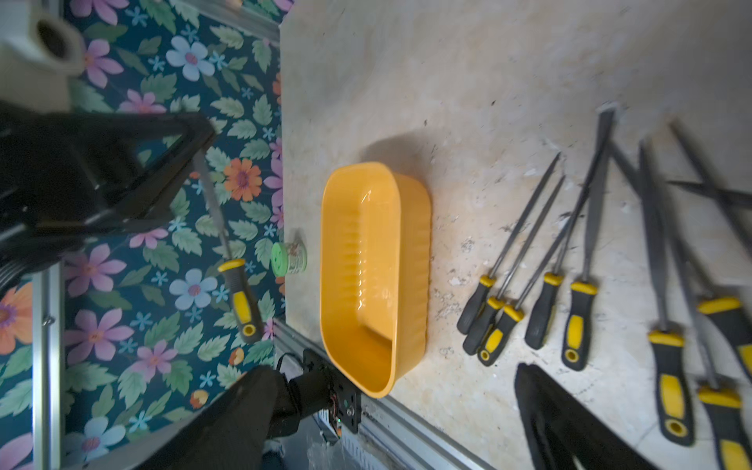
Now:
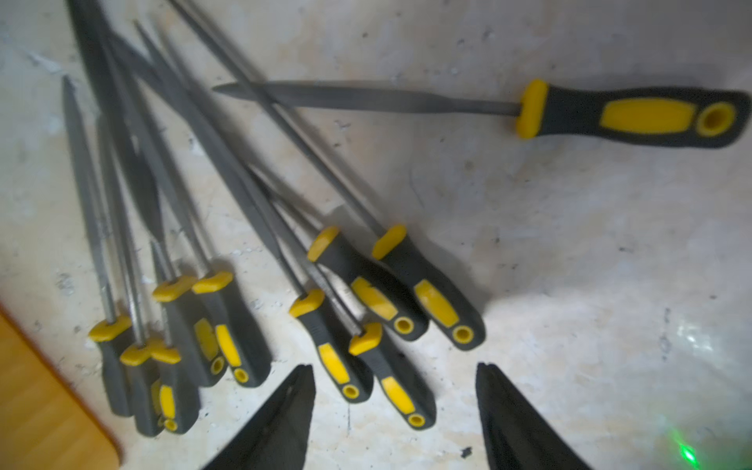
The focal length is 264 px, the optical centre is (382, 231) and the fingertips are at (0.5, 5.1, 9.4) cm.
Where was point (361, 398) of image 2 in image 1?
[683, 440]
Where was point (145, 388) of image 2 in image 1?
[486, 324]
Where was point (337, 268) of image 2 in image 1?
[728, 329]
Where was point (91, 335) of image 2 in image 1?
[481, 279]
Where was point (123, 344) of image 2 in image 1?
[488, 293]
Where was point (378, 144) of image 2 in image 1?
out of view
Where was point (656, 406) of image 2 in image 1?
out of view
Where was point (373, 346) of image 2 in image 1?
[732, 405]
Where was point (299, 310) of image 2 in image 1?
[661, 339]
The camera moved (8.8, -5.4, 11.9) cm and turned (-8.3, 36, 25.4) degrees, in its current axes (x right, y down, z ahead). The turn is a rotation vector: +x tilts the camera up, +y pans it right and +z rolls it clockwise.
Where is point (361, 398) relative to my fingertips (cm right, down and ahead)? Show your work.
Same point in image 1: (683, 440)
Lens distortion: small
Corrected for the turn = (683, 440) rotated by (8.3, -36, -25.4) degrees = (464, 265)
Shift in y = 265 - 398 = -133 px
Pixels from centre = 265 - 231 = 34 px
Depth = (focal length * move down - pixels from centre * move ahead) / shift = (264 * (-5.4) - 34 * 11.9) / (-133) = (-1425.6 - 404.6) / (-133) = -1830.2 / (-133) = 13.8 cm
Right of the camera ~ -1.1 cm
Down from the camera ~ 8.2 cm
From the fingertips = (right, down, depth) - fingertips = (-1.1, 8.2, 13.8) - (0.5, 5.1, 9.4) = (-1.6, 3.1, 4.4) cm
Would the fingertips close on that exact spot? no
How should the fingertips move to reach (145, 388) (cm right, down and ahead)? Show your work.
Same point in image 1: (486, 324)
Lens distortion: small
Corrected for the turn = (486, 324) rotated by (8.3, -36, -25.4) degrees = (337, 265)
Shift in x = 337 - 145 = 192 px
Pixels from centre = 337 - 382 = -45 px
Depth = (focal length * move right - pixels from centre * move ahead) / shift = (264 * 8.8 - (-45) * 11.9) / 192 = (2323.2 - (-535.5)) / 192 = 2858.7 / 192 = 14.9 cm
Right of the camera ~ -13.5 cm
Down from the camera ~ 8.3 cm
From the fingertips = (right, down, depth) - fingertips = (-13.5, 8.3, 14.9) - (0.5, 5.1, 9.4) = (-14.0, 3.2, 5.5) cm
Would the fingertips close on that exact spot? no
